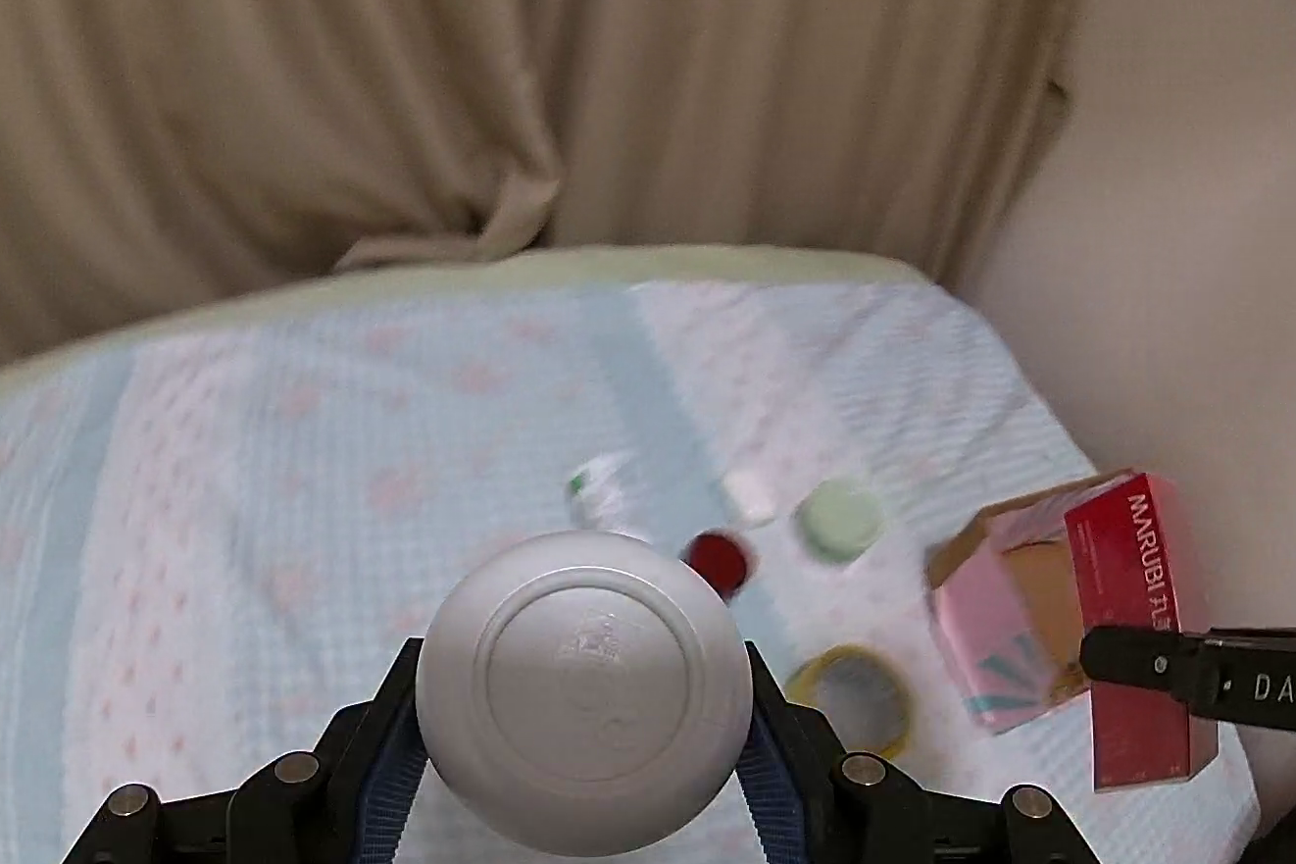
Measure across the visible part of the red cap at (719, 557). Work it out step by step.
True span ≈ 5.1 cm
Edge pixels: (697, 535), (745, 583)
Apparent span = √((745 − 697)² + (583 − 535)²) = 68 px
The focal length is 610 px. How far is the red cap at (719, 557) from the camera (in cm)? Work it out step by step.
Distance = focal length × true span / apparent span = 610 × 5.1 / 68 = 45.8 cm
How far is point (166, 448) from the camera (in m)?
0.48
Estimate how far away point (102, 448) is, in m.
0.47
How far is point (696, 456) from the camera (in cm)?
52.8
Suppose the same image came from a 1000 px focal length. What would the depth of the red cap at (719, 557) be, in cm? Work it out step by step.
Distance = focal length × true span / apparent span = 1000 × 5.1 / 68 = 75.0 cm
